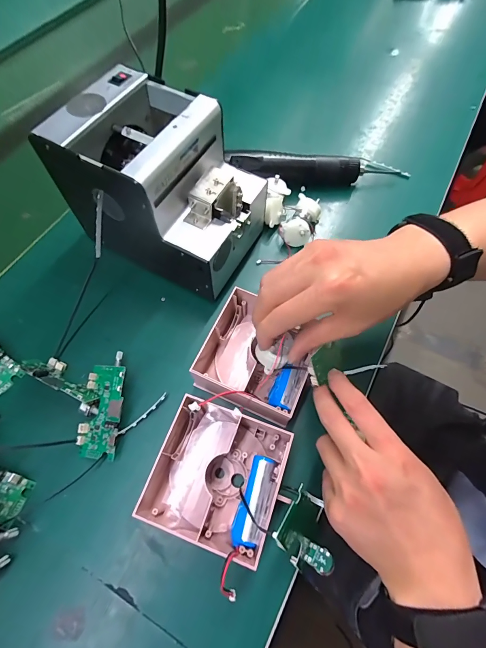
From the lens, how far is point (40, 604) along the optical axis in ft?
0.85

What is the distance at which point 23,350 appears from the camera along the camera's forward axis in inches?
13.55

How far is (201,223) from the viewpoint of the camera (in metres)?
0.32

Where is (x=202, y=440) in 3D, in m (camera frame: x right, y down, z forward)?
(-0.039, 0.111, 0.308)

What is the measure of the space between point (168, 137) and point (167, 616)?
15.61 inches

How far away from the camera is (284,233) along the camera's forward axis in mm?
396

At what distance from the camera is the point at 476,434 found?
1.315 feet

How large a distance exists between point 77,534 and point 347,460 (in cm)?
23.7

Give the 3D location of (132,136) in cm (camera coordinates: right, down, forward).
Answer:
(-10.4, -17.5, 30.2)

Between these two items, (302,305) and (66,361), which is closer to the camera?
(302,305)

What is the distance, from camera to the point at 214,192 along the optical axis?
31.2 centimetres

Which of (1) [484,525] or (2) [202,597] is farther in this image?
(1) [484,525]

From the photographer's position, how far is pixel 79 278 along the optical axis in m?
0.40

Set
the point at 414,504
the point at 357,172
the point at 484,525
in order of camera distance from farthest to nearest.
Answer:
the point at 357,172 → the point at 484,525 → the point at 414,504

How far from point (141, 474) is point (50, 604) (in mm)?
112

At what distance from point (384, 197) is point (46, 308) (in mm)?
479

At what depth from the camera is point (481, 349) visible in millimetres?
1103

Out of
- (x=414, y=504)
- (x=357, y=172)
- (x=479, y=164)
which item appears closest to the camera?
(x=414, y=504)

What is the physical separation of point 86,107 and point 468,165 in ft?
4.67

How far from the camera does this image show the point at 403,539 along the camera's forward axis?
21.3cm

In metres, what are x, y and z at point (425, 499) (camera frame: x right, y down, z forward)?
(0.123, 0.119, 0.217)

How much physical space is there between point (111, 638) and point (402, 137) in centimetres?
70.7

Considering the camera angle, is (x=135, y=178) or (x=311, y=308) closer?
(x=311, y=308)
